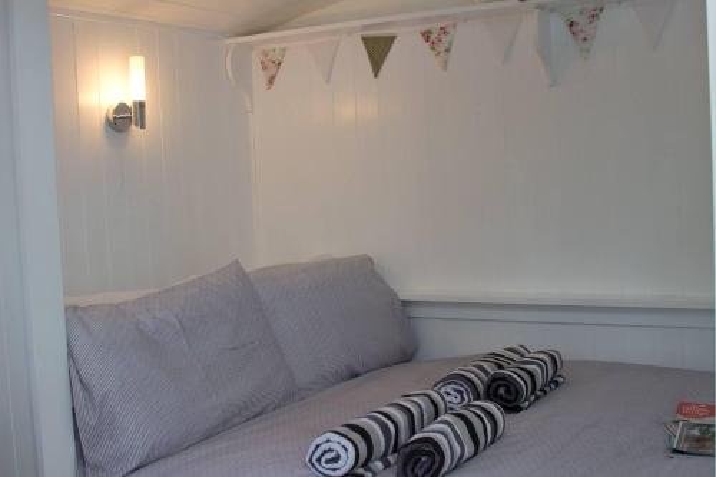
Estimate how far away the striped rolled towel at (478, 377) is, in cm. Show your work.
Opposite edges: (442, 396), (529, 351)
Real size ≈ 23.2 cm
Size in pixels = √((529 − 442)² + (396 − 351)²) = 98 px
Focal length ≈ 900 px
Depth = focal length × real size / size in pixels = 900 × 23.2 / 98 = 213.1 cm
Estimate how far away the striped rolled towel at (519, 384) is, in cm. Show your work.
Opposite edges: (487, 399), (562, 358)
Real size ≈ 20.5 cm
Size in pixels = √((562 − 487)² + (399 − 358)²) = 85 px
Depth = focal length × real size / size in pixels = 900 × 20.5 / 85 = 217.1 cm
